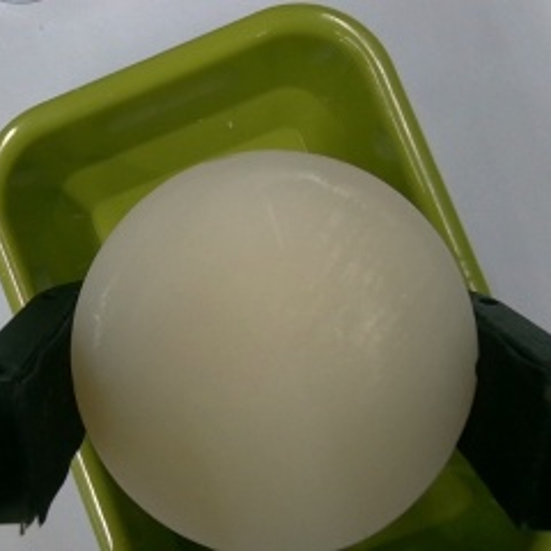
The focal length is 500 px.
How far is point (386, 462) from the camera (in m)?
0.07
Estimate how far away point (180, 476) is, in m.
0.07
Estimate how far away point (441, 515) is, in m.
0.12
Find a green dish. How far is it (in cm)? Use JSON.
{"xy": [283, 83], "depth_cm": 11.7}
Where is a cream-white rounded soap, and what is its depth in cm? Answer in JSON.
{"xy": [276, 350], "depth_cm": 6.8}
